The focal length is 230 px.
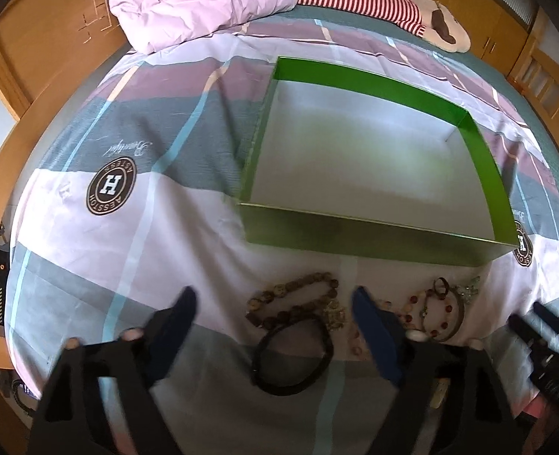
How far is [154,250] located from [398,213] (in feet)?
0.831

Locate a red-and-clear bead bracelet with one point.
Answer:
[429,311]

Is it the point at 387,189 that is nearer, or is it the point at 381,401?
the point at 381,401

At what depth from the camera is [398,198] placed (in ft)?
0.769

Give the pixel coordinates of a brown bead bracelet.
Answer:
(293, 293)

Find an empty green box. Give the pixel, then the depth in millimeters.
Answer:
[371, 240], 165 millimeters

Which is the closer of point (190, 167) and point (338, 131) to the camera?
point (190, 167)

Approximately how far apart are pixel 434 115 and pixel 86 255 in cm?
48.3

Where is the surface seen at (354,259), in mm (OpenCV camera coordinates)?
(69, 29, 205)

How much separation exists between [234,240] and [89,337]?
19.2cm

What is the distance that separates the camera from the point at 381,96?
24.4 centimetres

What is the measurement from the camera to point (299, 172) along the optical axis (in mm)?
240

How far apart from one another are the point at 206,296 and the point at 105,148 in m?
0.264

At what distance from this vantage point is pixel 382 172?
247 mm

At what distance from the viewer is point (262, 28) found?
42.2 centimetres

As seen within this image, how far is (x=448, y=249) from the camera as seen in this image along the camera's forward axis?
0.162 m

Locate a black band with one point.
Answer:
[293, 360]

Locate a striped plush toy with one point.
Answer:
(386,6)

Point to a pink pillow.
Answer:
(198, 14)

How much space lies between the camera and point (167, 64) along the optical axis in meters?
0.343

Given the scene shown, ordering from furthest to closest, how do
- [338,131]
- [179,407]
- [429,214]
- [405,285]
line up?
[338,131] → [429,214] → [405,285] → [179,407]

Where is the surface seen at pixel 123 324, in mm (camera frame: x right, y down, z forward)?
(-147, 93, 169)

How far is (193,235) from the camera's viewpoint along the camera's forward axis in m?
0.207
